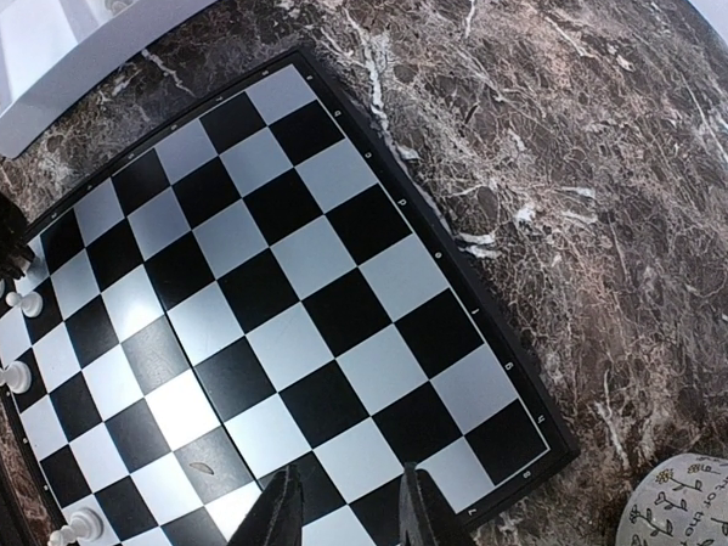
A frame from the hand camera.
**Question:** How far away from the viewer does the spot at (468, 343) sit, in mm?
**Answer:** 190 mm

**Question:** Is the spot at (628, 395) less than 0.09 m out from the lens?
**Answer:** no

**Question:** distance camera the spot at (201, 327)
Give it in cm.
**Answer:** 19.3 cm

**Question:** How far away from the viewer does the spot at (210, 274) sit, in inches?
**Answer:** 7.8 in

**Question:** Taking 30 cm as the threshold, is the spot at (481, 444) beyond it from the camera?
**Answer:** no

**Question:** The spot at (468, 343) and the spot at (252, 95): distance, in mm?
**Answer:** 180 mm

